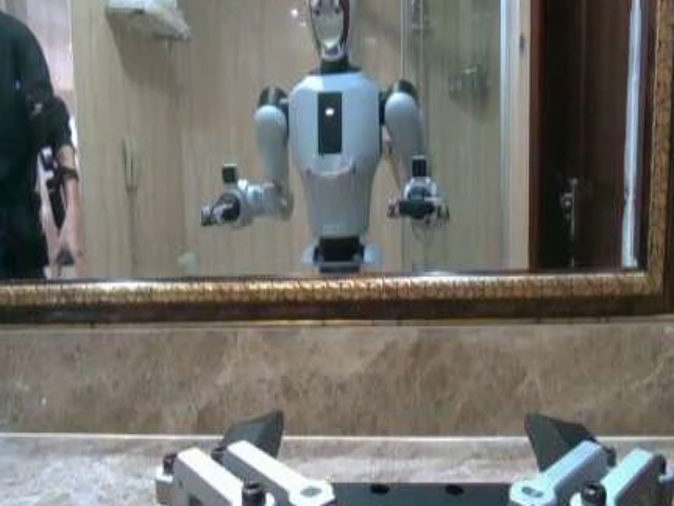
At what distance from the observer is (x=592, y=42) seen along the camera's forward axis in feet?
4.817

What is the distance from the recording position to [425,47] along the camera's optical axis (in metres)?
2.862

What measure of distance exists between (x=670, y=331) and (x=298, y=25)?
91.39 inches

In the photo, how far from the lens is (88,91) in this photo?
7.713ft

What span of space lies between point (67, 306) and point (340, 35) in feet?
3.227

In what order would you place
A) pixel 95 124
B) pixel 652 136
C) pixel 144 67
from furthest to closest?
pixel 144 67 → pixel 95 124 → pixel 652 136

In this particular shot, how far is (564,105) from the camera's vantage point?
5.351 feet

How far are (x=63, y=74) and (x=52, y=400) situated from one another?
1798mm

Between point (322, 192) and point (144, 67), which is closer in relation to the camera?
point (322, 192)

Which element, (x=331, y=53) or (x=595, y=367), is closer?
(x=595, y=367)

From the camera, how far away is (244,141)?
281.1 centimetres

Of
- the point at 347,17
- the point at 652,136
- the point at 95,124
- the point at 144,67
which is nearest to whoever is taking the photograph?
the point at 652,136

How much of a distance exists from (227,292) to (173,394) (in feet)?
0.469

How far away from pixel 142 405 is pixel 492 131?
2411mm

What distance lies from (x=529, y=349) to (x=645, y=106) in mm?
272

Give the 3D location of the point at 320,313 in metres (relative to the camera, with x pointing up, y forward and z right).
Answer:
(-0.064, 0.722, -0.022)

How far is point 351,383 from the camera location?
720 millimetres

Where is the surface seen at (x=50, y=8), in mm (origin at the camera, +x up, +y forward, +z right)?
(777, 2261, -1209)

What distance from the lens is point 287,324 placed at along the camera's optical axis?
28.83 inches

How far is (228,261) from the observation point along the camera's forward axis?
260.6 cm

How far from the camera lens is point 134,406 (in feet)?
2.540

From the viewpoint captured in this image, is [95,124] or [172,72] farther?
[172,72]

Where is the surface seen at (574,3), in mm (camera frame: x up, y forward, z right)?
(603, 1581, 768)
